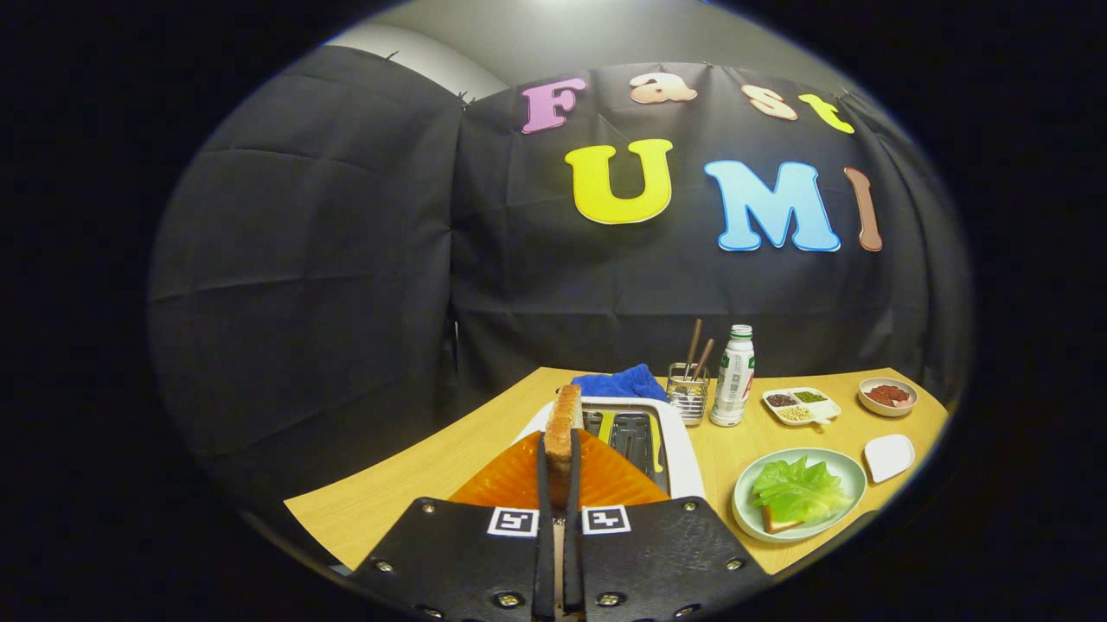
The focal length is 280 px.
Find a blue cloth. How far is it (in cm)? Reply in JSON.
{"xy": [624, 383], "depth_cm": 52.7}
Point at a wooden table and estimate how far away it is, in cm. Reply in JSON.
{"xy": [406, 484], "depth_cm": 29.9}
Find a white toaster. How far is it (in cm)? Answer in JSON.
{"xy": [683, 458], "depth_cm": 14.6}
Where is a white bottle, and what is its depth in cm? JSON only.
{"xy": [733, 376], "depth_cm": 40.6}
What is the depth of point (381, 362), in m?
0.683
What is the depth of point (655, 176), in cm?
64.4
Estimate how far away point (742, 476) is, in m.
0.251
